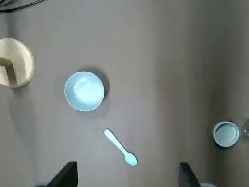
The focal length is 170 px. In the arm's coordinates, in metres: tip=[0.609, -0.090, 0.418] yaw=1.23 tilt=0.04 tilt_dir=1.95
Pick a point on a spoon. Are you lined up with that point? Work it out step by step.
Spoon: pixel (120, 148)
Spot straight below the gripper: (134, 111)
Gap right in the image: about -0.049 m
Gap up in the image: about -0.126 m
Image right, in the arm's axes = (cos(yaw), sin(yaw)) = (cos(1.23), sin(1.23)) = (0.334, 0.942)
Image up, in the arm's axes = (-sin(yaw), cos(yaw)) = (-0.942, 0.334)
Move = gap right * image right + gap up * image up = -0.049 * (0.334, 0.942) + (-0.126) * (-0.942, 0.334) = (0.102, -0.088) m
Target = tip + move = (0.609, -0.090) + (0.102, -0.088) = (0.711, -0.178) m
Length of the move = sqrt(0.102^2 + (-0.088)^2) = 0.135 m
Lined up (within 0.02 m)? 0.135 >= 0.02, so no
